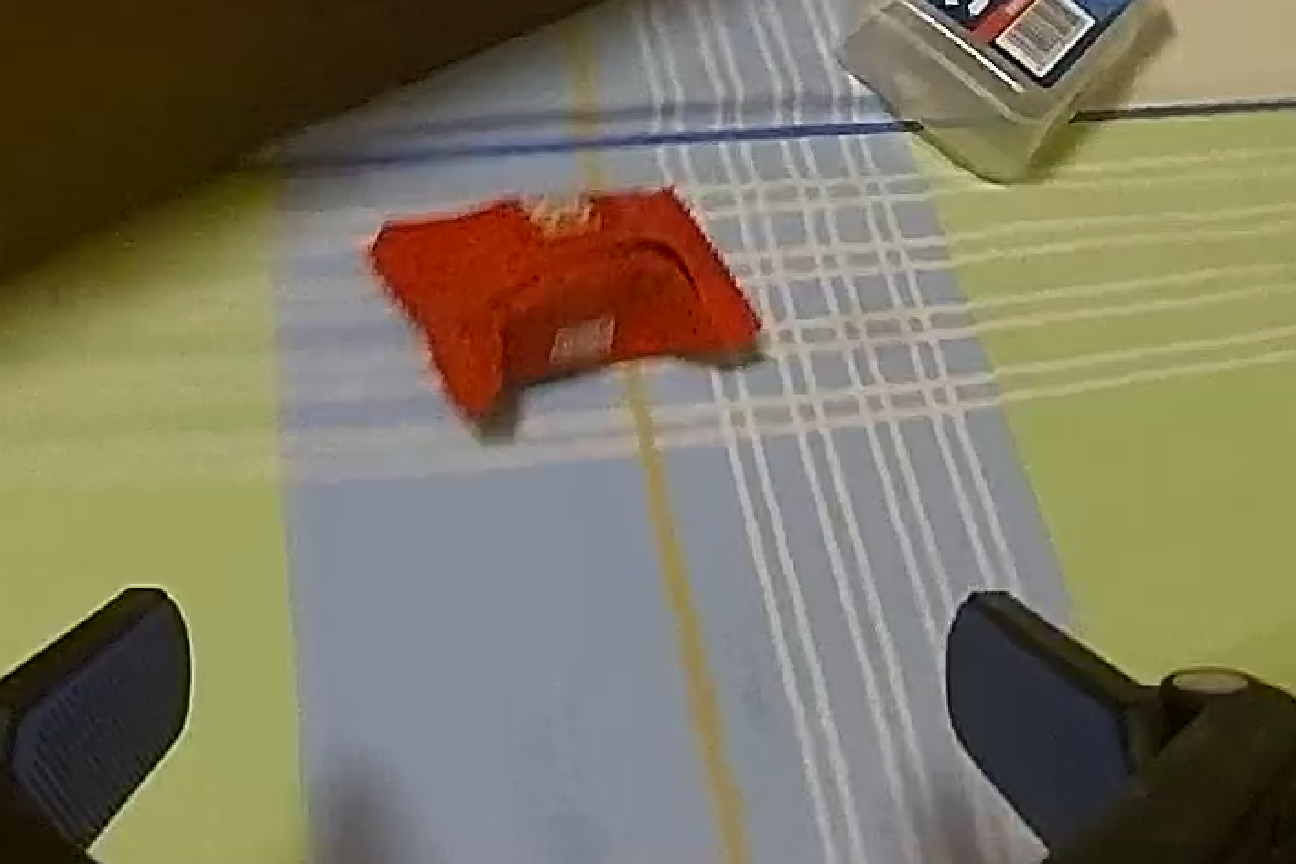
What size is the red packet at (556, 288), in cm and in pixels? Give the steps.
True size ≈ 6.4 cm
Opposite edges: (419, 324), (715, 248)
Apparent size = √((715 − 419)² + (324 − 248)²) = 306 px
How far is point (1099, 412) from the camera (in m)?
0.28
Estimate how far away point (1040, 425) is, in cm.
27.6
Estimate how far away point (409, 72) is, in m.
0.31
